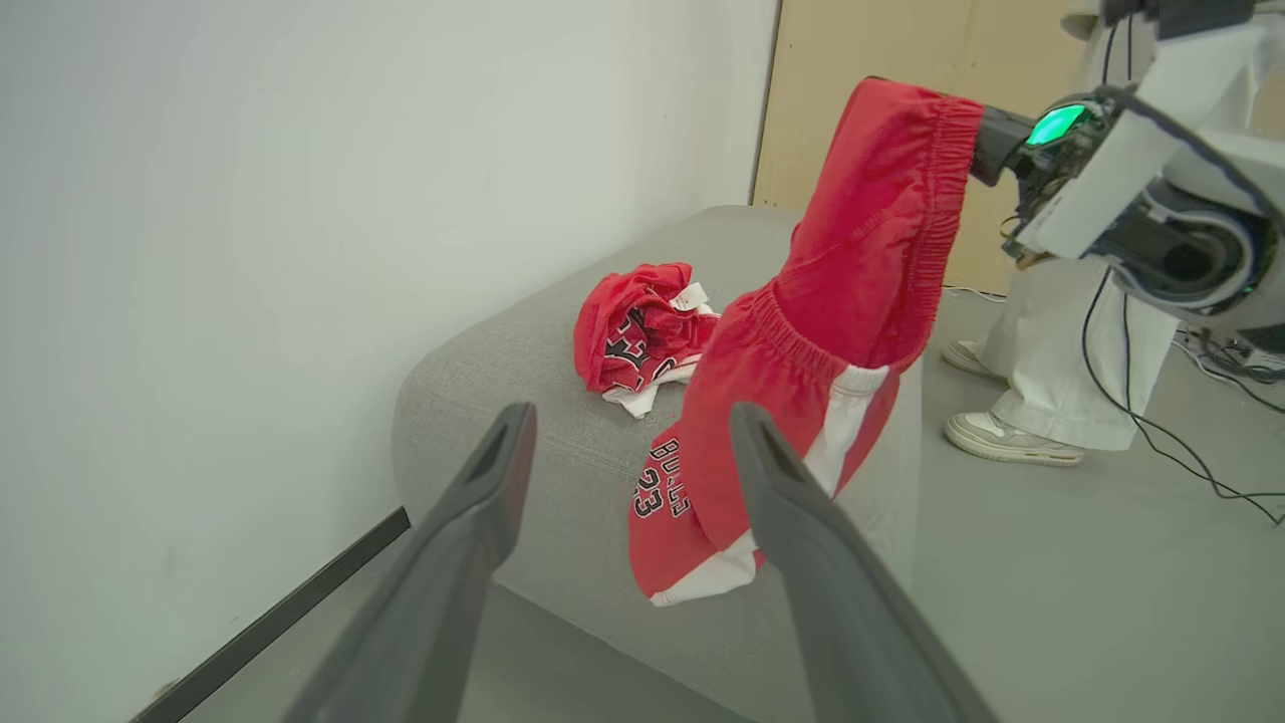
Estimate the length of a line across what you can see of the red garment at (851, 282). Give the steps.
True size ≈ 34.4 cm
Endpoints: (676, 602), (953, 98)
Apparent size = √((953 - 676)² + (602 - 98)²) = 575 px
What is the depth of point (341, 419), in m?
0.583
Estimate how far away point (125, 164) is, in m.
0.344
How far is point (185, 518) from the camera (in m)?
0.452
